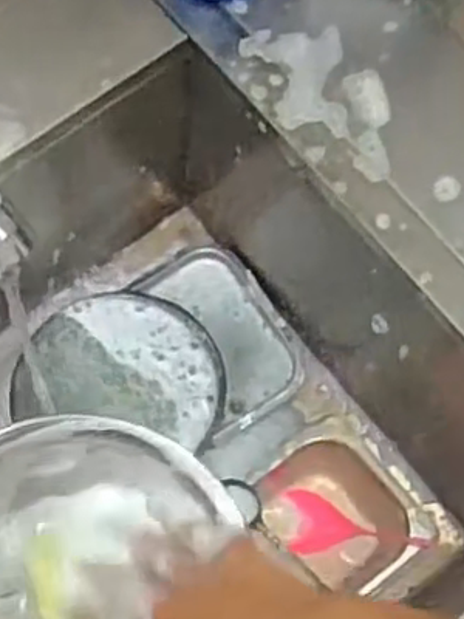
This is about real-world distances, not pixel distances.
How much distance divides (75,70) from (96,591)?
501mm

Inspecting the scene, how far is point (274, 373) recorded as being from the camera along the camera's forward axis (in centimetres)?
103.2

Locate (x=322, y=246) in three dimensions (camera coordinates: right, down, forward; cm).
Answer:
(8.8, -5.9, 91.9)

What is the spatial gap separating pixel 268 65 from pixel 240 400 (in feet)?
1.18

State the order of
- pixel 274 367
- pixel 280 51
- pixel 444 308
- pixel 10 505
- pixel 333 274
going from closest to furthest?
pixel 10 505
pixel 444 308
pixel 280 51
pixel 333 274
pixel 274 367

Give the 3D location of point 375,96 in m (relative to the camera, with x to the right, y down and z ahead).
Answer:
(0.121, -0.180, 0.822)

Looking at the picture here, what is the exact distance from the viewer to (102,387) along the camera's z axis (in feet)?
3.15

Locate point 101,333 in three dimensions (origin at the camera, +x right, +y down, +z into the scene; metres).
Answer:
(-0.142, 0.027, 0.988)

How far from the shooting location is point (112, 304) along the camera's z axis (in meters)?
0.99

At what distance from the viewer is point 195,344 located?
0.98 m

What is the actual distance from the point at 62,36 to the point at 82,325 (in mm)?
303

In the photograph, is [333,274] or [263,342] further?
[263,342]

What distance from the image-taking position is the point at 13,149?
78.1cm

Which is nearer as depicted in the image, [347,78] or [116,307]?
[347,78]

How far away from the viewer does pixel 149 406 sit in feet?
3.10

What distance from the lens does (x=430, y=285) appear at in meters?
0.76

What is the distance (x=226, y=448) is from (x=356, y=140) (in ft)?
1.23

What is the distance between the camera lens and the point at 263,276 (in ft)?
3.50

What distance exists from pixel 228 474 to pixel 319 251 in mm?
259

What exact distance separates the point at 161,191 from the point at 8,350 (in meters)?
0.26

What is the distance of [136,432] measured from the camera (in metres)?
0.44

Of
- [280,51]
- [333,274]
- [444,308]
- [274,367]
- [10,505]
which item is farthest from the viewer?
[274,367]
